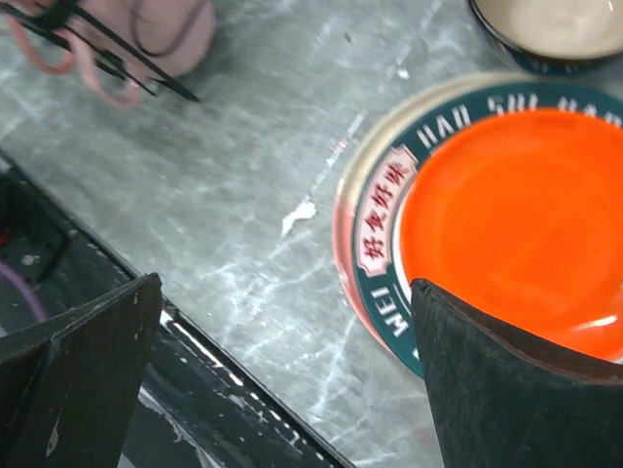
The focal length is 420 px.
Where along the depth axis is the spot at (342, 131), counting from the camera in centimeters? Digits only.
32.6

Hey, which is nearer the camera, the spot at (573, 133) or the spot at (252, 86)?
spot at (573, 133)

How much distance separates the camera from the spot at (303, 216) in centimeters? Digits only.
32.8

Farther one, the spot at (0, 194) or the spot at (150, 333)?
spot at (0, 194)

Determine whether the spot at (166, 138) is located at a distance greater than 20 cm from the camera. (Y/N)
Y.

